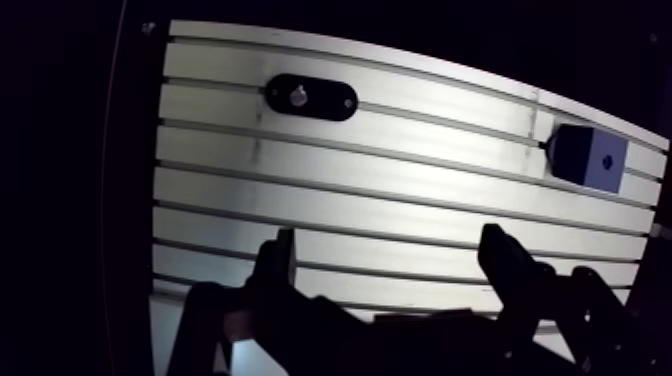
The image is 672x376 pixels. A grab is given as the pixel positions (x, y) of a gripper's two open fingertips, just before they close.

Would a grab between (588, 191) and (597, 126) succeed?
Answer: Yes

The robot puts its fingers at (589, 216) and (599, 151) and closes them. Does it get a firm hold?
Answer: No

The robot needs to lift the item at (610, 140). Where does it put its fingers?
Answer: [[581, 190], [594, 125]]

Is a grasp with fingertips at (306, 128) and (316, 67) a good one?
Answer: Yes

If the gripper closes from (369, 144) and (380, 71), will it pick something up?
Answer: No

